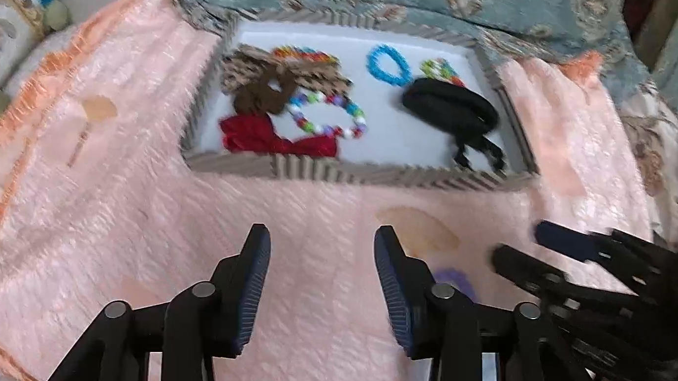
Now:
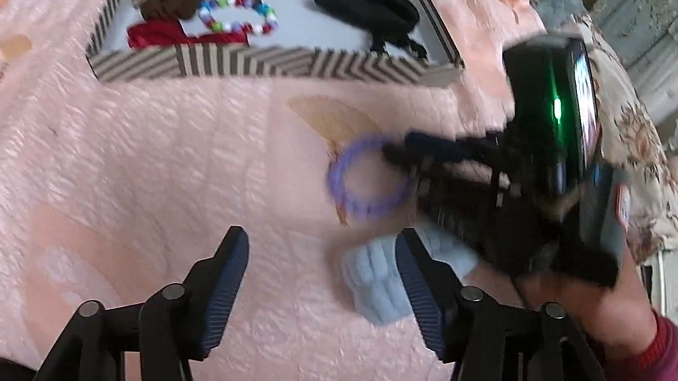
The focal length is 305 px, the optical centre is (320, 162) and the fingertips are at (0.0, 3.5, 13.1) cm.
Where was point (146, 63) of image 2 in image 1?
[240, 164]
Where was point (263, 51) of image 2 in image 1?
[356, 169]
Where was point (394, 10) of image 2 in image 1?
[476, 112]
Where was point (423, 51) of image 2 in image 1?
[501, 155]
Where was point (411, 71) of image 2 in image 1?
[491, 182]
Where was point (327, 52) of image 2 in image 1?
[415, 168]
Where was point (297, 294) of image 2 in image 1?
out of view
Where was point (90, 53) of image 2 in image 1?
[183, 146]
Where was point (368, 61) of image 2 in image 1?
[452, 176]
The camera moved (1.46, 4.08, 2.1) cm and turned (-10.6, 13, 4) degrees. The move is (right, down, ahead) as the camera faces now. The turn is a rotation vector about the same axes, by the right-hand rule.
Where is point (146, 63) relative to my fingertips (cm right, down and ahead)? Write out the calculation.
Match in image 1: (240, 164)
Lens distortion: too large to triangulate
Depth by eye ≈ 19.4 cm
Right of the camera ≈ -13.2 cm
Down from the camera ≈ -7.5 cm
From the fingertips = (right, down, depth) - fingertips = (-13.2, -7.5, 19.4) - (0.0, 3.5, 13.1) = (-13.2, -11.0, 6.3) cm
Would the fingertips close on that exact spot? no
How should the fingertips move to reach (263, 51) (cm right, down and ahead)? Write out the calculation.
Match in image 1: (356, 169)
Lens distortion: too large to triangulate
Depth by eye ≈ 20.9 cm
Right of the camera ≈ -4.1 cm
Down from the camera ≈ -8.1 cm
From the fingertips = (right, down, depth) - fingertips = (-4.1, -8.1, 20.9) - (0.0, 3.5, 13.1) = (-4.1, -11.6, 7.8) cm
Would the fingertips close on that exact spot? no
